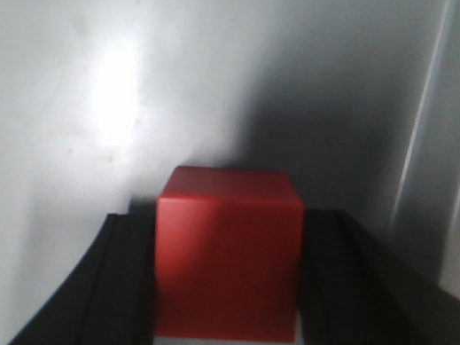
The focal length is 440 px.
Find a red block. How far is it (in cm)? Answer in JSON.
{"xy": [228, 249], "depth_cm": 10.6}
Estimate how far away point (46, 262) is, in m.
0.146
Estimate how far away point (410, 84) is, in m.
0.140
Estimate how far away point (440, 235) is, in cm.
13.6
